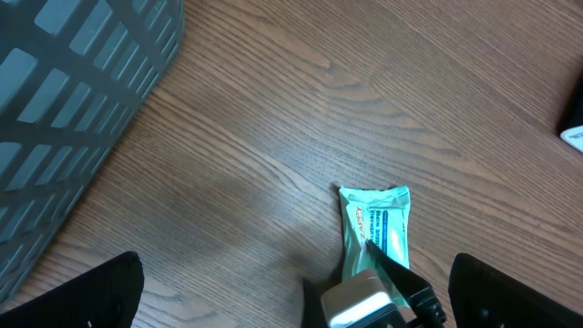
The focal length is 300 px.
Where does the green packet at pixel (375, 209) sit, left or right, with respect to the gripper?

right

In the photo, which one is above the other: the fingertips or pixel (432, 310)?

the fingertips

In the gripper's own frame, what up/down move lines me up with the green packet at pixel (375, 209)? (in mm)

103 down

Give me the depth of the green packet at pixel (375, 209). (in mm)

305

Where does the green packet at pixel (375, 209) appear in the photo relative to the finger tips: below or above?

above

